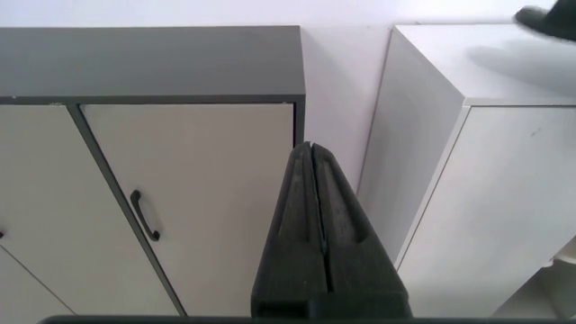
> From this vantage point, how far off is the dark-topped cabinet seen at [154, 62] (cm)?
36 cm or so.
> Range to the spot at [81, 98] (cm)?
Around 30 cm.
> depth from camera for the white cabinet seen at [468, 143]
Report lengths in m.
It's 0.32 m away.
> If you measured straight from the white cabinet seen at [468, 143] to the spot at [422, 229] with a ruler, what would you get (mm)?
Estimated: 146 mm.
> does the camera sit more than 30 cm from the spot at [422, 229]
Yes
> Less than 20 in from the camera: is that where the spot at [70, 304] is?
No
